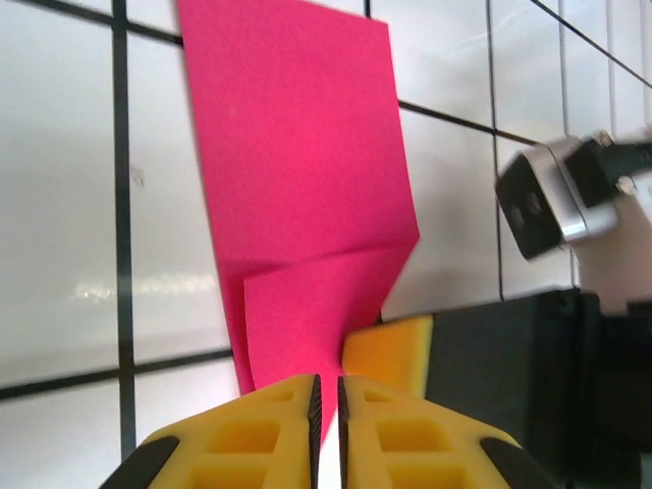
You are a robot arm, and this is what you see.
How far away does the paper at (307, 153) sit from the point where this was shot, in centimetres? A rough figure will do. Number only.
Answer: 15
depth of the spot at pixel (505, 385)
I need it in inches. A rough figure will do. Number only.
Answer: 5
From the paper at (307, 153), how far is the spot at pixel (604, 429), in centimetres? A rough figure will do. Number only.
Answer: 13
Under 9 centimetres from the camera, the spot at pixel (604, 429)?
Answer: No
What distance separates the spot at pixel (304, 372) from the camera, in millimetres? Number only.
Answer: 150
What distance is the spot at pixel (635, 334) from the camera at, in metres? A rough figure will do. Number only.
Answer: 0.12
